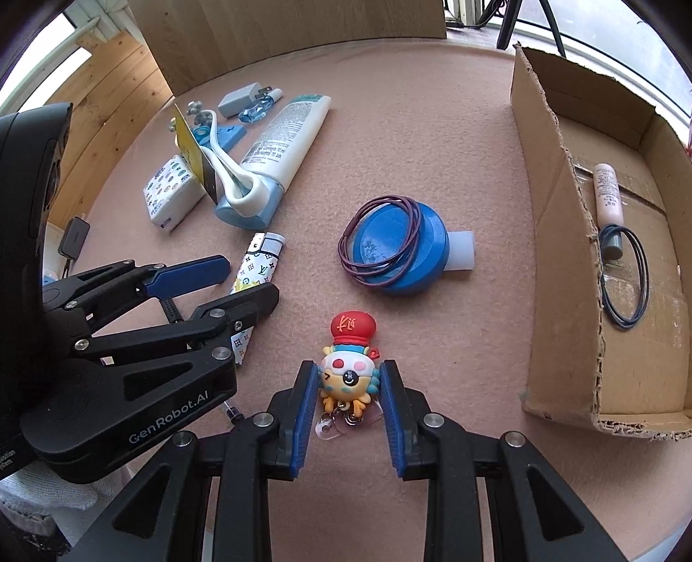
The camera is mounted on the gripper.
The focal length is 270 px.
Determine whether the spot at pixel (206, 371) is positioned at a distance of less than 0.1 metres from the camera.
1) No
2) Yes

2

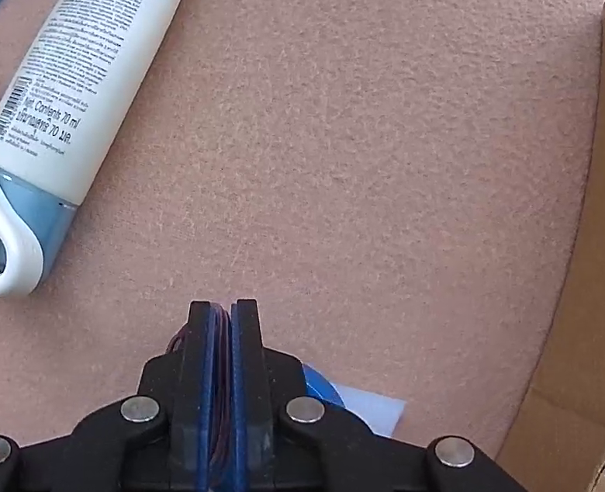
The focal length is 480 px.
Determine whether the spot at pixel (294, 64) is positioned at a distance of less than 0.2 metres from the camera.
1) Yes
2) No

1

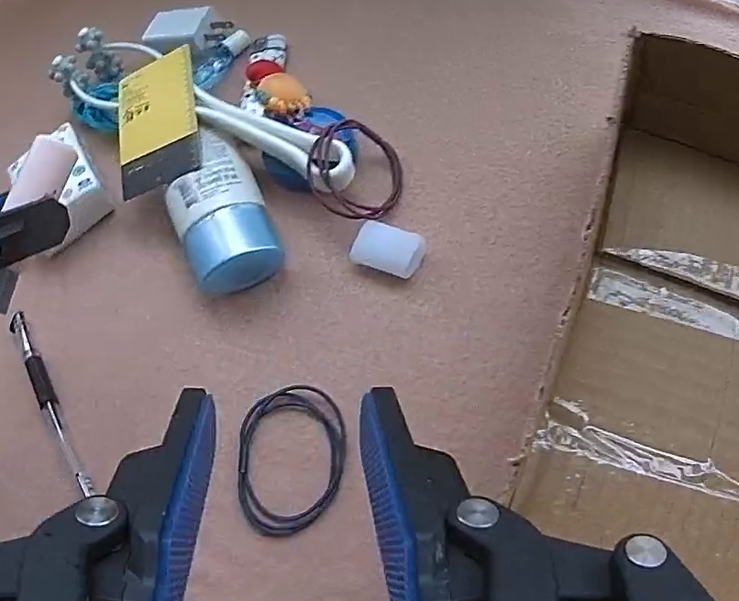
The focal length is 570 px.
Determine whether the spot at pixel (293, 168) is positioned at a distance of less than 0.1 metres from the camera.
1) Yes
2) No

2

